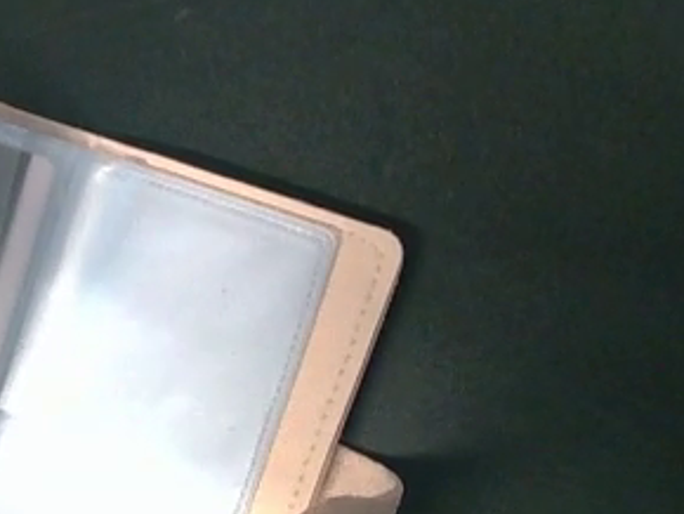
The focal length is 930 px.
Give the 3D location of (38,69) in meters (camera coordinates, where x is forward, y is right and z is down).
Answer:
(0.210, -0.071, -0.044)

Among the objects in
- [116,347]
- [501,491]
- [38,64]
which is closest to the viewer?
[501,491]

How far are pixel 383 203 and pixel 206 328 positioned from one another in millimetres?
42

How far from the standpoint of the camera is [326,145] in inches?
7.30

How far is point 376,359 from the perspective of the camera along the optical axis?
176mm

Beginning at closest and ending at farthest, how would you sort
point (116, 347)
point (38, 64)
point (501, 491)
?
point (501, 491)
point (116, 347)
point (38, 64)

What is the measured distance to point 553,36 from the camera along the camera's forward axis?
0.574ft

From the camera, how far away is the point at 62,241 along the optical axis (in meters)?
0.196

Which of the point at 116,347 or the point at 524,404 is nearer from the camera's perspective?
the point at 524,404

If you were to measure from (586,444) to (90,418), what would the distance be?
96 mm

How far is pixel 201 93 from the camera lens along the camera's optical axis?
0.642 ft

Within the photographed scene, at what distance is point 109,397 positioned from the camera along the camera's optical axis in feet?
0.613

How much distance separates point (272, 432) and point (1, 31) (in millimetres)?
119

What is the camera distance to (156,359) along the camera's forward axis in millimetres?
185

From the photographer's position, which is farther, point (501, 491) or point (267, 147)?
point (267, 147)

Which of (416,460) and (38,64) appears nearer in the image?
(416,460)

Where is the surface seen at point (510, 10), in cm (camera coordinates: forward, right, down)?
(17.8, 3.1, -4.6)

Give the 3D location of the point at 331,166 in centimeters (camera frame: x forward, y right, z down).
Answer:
(18.4, -0.3, -1.8)

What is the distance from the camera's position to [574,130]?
0.563 ft

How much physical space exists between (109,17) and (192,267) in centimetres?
6.5

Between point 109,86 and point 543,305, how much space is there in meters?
0.105

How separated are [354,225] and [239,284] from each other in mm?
25

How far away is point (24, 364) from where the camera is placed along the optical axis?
0.195 meters
